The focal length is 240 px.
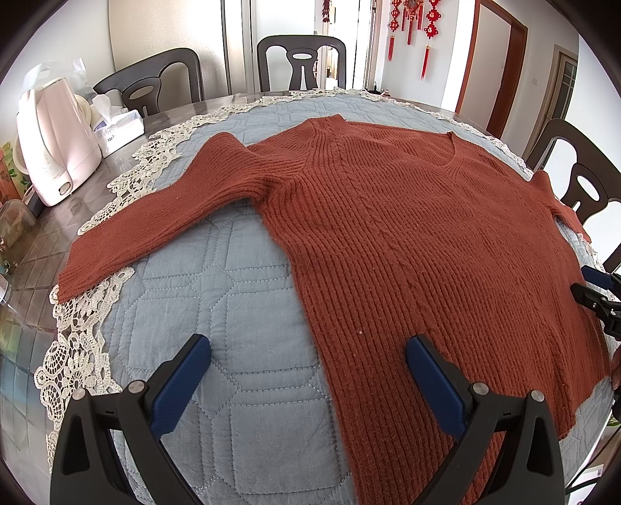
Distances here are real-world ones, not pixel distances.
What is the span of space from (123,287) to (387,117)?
420mm

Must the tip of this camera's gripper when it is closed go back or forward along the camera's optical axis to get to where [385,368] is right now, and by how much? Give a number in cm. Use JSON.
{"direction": "back", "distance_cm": 3.0}

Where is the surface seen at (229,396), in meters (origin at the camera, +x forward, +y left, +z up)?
(0.096, 0.036, -0.061)

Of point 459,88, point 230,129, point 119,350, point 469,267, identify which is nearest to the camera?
point 119,350

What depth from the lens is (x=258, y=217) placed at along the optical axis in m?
0.166

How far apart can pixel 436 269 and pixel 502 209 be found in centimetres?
14.4

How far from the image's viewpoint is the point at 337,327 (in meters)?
0.112

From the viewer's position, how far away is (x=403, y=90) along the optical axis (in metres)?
2.139

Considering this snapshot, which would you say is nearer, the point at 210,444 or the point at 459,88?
the point at 210,444

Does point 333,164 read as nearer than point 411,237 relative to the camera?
No

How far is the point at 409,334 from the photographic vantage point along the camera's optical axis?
10.9 cm

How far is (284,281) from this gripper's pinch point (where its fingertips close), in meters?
0.029

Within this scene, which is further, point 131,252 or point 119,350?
point 131,252

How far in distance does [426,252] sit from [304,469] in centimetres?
13.8

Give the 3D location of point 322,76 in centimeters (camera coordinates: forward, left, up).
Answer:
(244.8, -20.6, 253.9)

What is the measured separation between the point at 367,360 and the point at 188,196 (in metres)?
0.170

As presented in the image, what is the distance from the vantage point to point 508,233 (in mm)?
156

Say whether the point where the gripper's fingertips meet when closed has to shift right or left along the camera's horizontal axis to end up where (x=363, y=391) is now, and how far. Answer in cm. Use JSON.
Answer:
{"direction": "right", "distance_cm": 2.6}

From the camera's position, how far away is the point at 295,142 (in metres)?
0.224

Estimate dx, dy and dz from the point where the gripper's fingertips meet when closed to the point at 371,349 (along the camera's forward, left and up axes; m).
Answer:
(-0.025, -0.031, -0.005)

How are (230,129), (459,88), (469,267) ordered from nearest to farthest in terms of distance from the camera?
1. (469,267)
2. (230,129)
3. (459,88)

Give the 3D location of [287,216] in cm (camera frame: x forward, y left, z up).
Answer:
(15.4, 1.3, 3.3)

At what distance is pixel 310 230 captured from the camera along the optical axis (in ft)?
0.482

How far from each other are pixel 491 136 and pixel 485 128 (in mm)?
2633

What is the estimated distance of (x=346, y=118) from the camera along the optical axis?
11.72 inches

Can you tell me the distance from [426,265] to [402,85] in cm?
316.5

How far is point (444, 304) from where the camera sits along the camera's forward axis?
0.382 feet
